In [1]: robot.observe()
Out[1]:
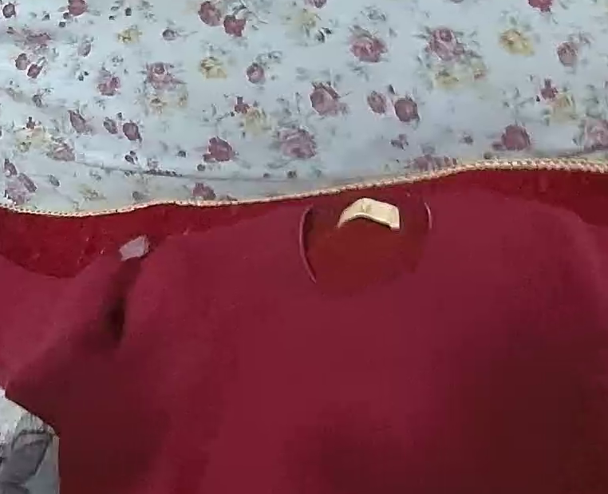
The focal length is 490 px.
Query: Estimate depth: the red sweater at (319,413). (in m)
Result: 0.259
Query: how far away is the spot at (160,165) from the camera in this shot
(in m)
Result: 0.478
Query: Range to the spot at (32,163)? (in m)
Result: 0.516
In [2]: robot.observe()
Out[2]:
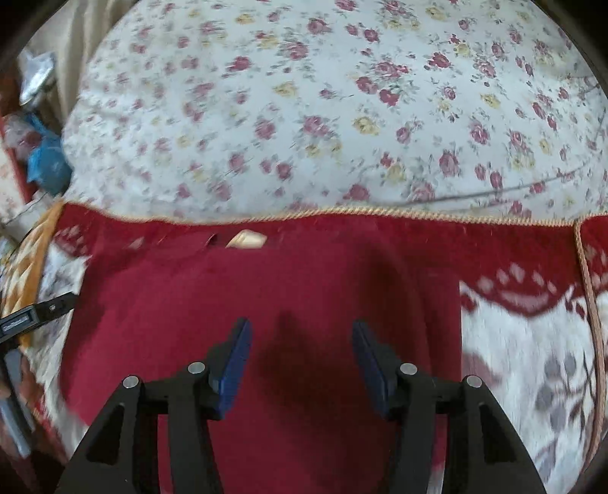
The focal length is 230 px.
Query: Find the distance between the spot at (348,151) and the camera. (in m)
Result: 0.238
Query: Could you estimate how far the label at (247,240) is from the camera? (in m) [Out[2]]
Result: 0.255
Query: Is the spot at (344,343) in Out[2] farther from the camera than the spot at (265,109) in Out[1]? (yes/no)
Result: no
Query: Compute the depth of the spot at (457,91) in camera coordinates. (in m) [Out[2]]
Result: 0.173
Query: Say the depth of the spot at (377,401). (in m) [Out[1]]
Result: 0.256
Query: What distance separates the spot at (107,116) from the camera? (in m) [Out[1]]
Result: 0.470
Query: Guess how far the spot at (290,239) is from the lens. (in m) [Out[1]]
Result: 0.374
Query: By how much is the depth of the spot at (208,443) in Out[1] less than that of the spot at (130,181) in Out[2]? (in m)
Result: 0.084
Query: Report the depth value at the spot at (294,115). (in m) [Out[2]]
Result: 0.236
